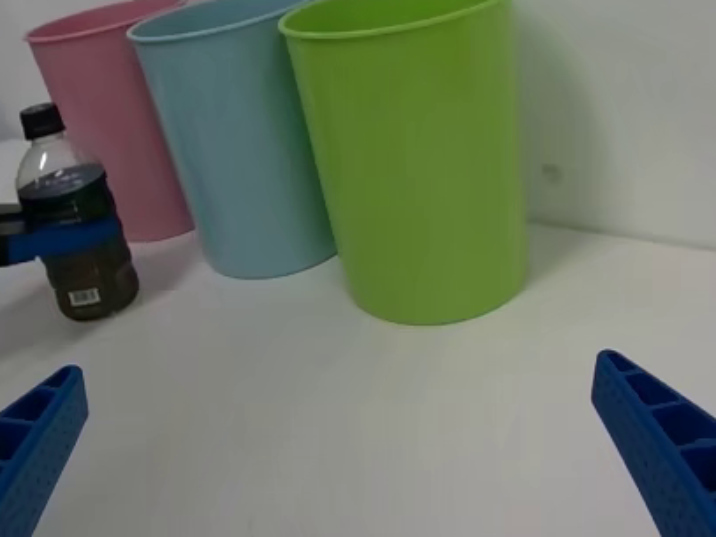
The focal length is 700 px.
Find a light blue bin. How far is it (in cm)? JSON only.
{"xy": [227, 101], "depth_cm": 52.5}
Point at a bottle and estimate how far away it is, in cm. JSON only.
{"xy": [53, 180], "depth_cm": 52.7}
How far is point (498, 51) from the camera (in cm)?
43.6
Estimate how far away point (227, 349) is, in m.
0.525
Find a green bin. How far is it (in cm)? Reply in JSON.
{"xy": [412, 120], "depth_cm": 43.2}
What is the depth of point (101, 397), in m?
0.497
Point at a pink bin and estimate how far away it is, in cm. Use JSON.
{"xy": [101, 90], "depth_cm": 63.9}
